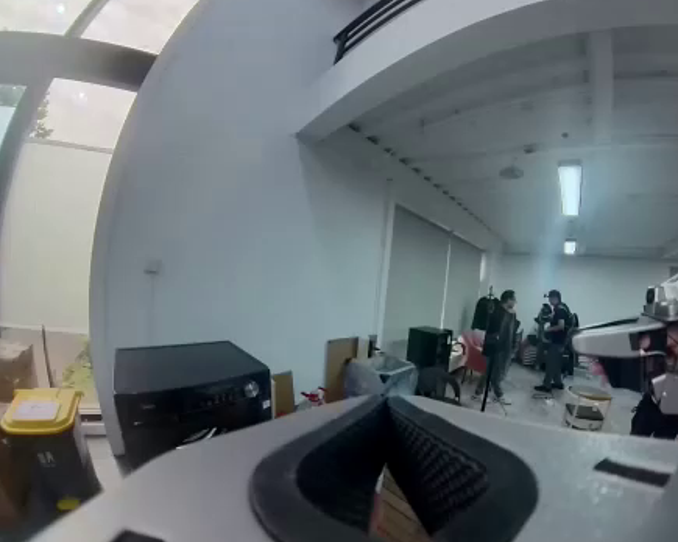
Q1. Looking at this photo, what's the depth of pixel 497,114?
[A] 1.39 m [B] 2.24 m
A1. [A] 1.39 m

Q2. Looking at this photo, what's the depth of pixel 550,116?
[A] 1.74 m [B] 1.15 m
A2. [B] 1.15 m

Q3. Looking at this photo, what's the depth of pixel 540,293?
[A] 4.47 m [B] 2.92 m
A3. [A] 4.47 m

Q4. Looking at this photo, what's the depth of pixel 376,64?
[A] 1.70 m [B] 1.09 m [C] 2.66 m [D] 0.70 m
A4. [B] 1.09 m

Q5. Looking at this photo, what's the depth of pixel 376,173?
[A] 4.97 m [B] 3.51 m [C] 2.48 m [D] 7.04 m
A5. [C] 2.48 m

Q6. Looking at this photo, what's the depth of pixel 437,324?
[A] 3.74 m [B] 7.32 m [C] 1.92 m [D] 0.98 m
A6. [A] 3.74 m

